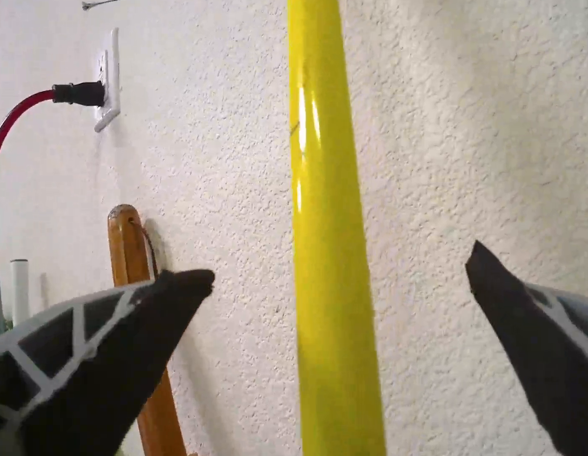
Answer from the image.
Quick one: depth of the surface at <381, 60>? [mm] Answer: Roughly 225 mm
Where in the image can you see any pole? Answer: <323, 166>
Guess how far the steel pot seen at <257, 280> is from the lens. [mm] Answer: I can't find the steel pot in this picture.
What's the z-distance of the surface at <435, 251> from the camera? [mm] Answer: Roughly 208 mm
